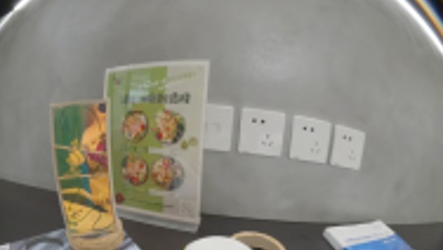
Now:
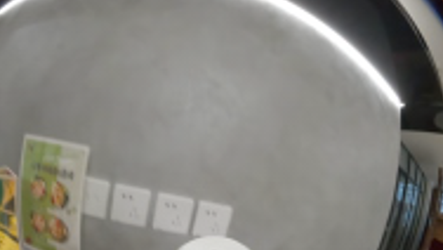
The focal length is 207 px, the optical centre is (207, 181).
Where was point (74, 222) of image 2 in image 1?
[192, 158]
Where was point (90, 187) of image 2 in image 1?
[209, 114]
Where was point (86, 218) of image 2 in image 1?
[205, 153]
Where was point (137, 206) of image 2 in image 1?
[271, 131]
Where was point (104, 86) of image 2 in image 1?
[205, 7]
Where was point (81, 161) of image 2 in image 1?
[200, 78]
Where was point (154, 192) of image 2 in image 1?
[289, 114]
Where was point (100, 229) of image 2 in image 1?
[223, 167]
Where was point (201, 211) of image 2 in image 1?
[338, 135]
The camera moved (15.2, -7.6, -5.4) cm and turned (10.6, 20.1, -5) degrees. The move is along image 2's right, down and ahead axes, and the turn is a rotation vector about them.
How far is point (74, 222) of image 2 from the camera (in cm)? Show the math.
Match in image 1: (192, 158)
Lens distortion: too large to triangulate
Depth ≈ 38.4 cm
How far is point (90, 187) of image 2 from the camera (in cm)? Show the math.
Match in image 1: (209, 114)
Lens distortion: too large to triangulate
Depth ≈ 43.2 cm
